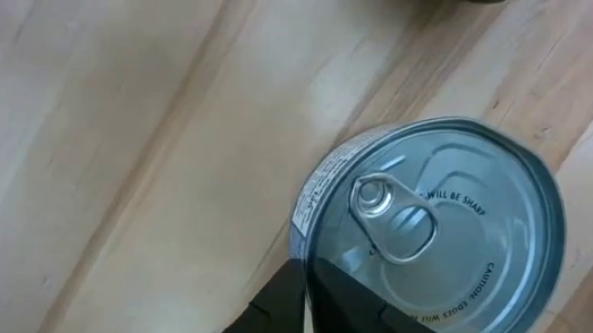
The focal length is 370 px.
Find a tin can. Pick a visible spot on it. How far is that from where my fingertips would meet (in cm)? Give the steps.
Where the fingertips would meet: pixel (307, 271), depth ~ 11.0 cm
Tin can: pixel (430, 211), depth ~ 11.4 cm
Ahead = object depth - fingertip depth = 11.4 - 11.0 = 0.4 cm
Right of the fingertips ~ 3.9 cm
Down from the fingertips ~ -1.8 cm
Total distance = sqrt(ahead**2 + right**2 + down**2) = sqrt(0.4**2 + 3.9**2 + (-1.8)**2) = 4.3 cm
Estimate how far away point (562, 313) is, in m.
0.16
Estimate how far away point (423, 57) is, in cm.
13.0
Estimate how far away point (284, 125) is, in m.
0.13
